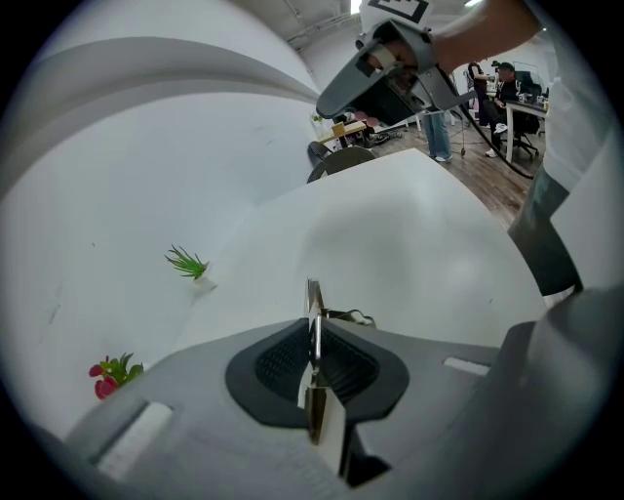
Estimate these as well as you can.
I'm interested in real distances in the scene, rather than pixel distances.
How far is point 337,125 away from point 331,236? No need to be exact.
1.67 meters.
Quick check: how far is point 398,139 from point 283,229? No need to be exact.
3.53 meters.
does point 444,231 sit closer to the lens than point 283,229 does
Yes.
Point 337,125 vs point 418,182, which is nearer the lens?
Point 418,182.
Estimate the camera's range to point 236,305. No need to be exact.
0.24 meters.
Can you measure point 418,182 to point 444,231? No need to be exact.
0.14 meters.
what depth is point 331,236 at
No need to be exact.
0.25 meters.
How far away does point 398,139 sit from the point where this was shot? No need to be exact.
2.38 meters.
